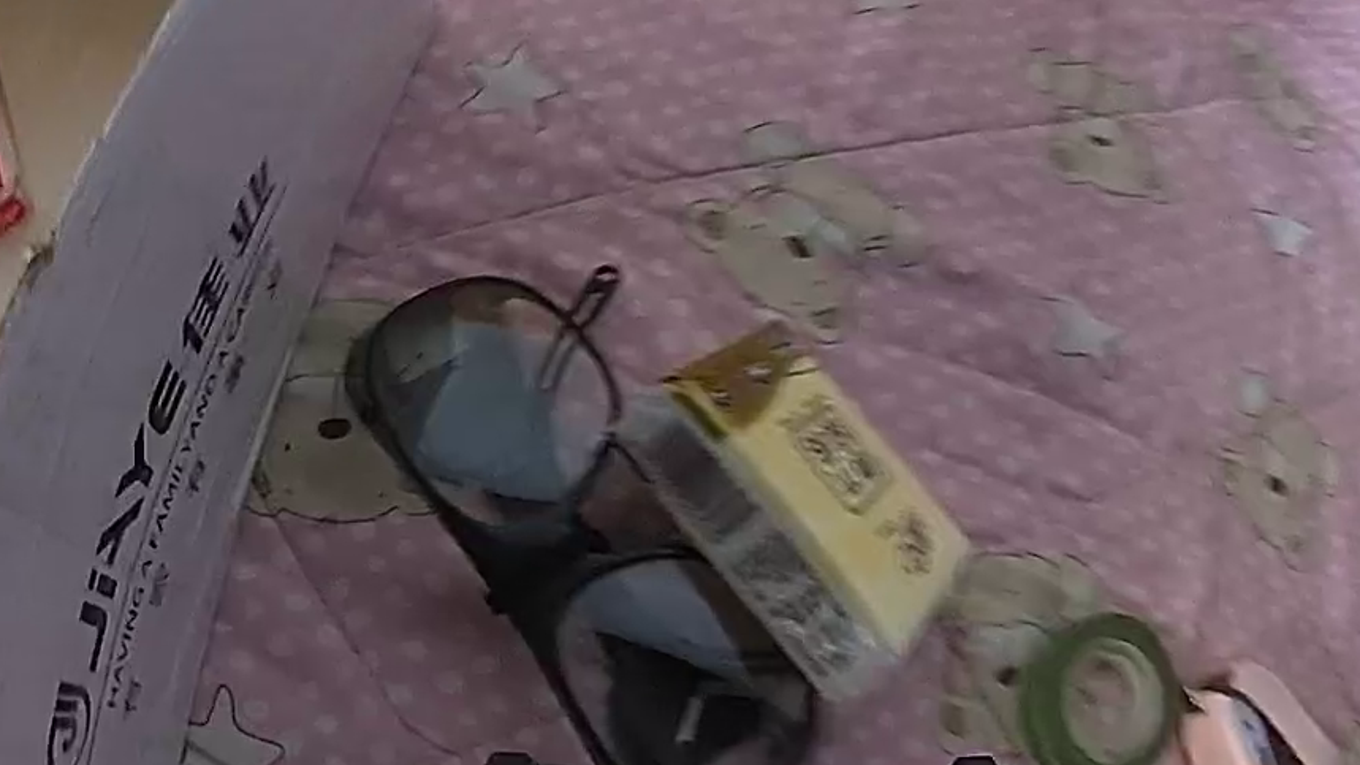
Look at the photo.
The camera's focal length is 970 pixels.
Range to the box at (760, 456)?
About 7.6 inches

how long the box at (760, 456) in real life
About 2.9 inches

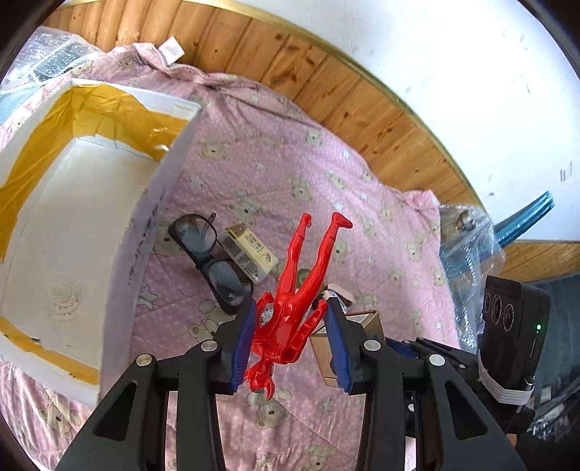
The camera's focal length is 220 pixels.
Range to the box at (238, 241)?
About 10.2 inches

